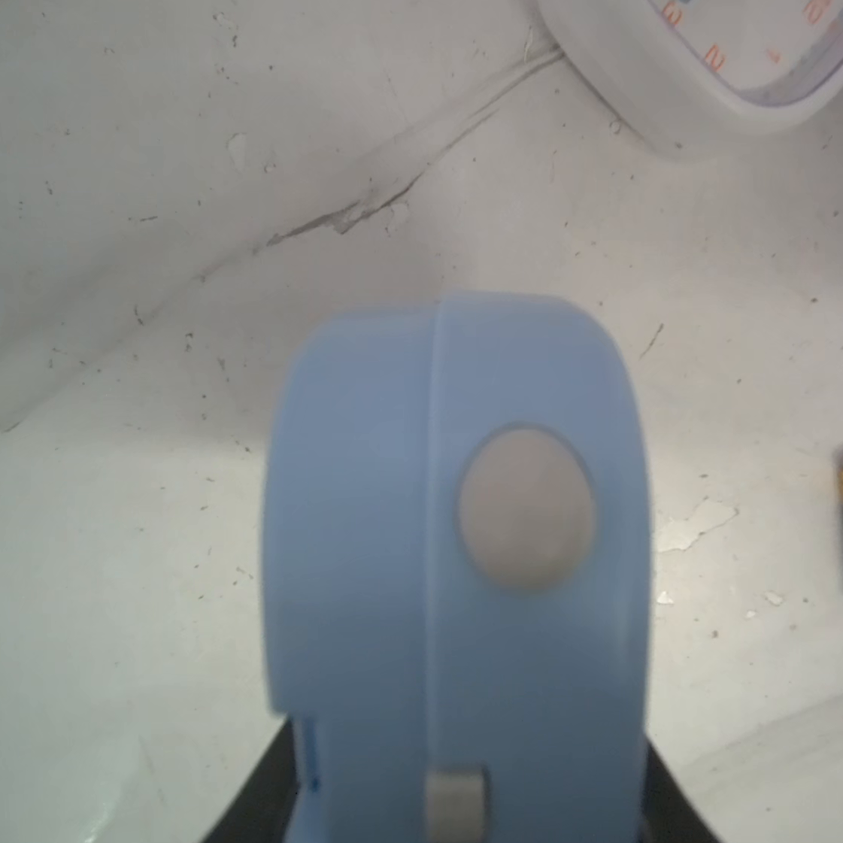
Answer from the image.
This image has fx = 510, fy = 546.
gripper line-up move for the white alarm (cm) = right 6.6 and up 10.6
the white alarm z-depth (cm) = 13.5
